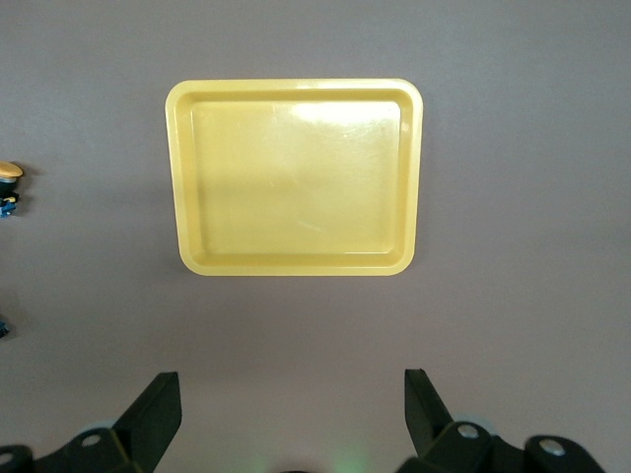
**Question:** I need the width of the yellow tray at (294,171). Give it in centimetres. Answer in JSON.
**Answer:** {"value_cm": 32.9}

